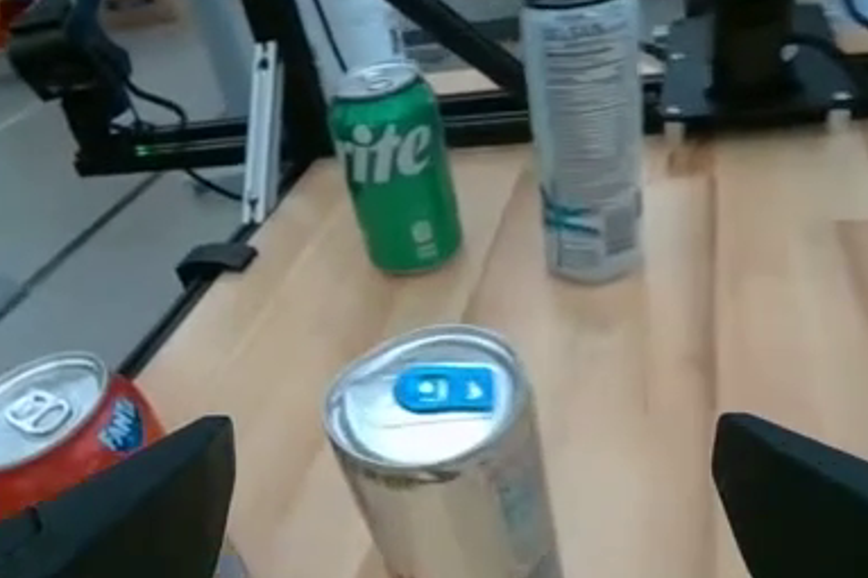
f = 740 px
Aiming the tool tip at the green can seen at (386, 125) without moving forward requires 27 mm to the left and 9 mm up.
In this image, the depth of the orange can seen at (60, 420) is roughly 233 mm.
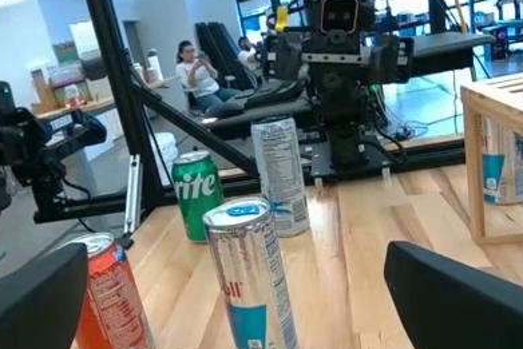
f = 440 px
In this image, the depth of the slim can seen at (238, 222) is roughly 315 mm.
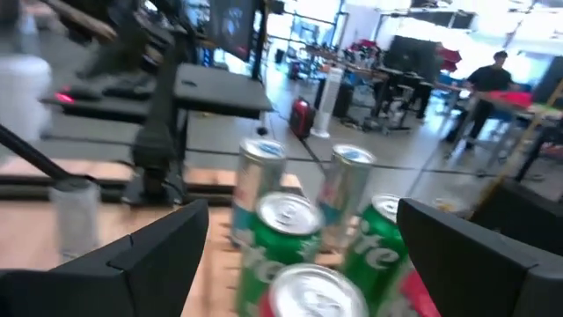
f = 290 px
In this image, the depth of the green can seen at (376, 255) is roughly 269 mm.
